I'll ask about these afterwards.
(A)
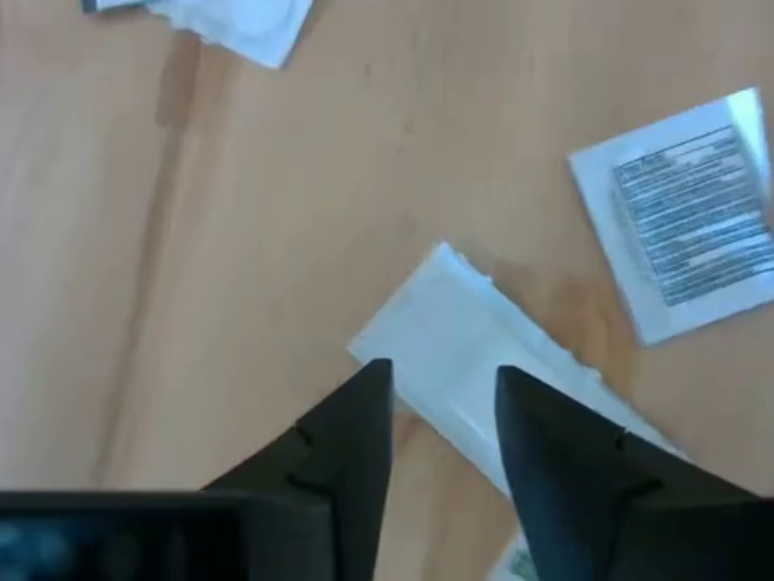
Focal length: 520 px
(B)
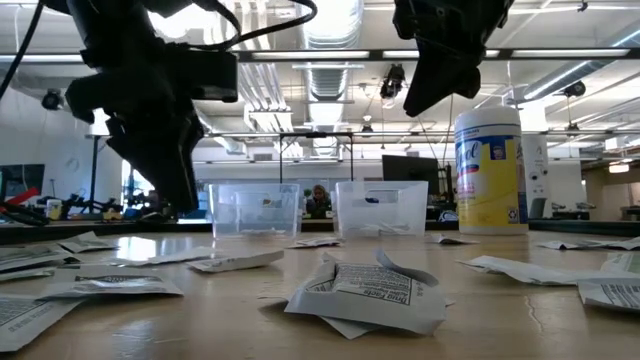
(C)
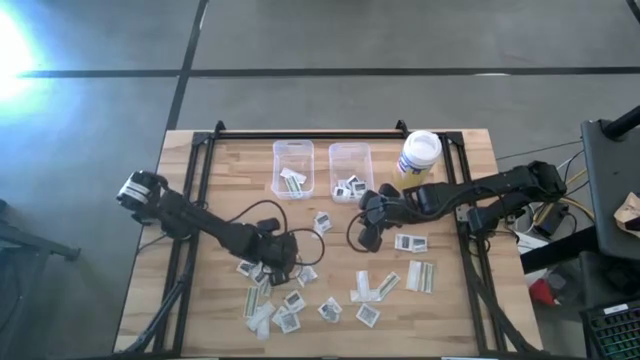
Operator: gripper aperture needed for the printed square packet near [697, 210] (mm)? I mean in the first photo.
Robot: roughly 45 millimeters
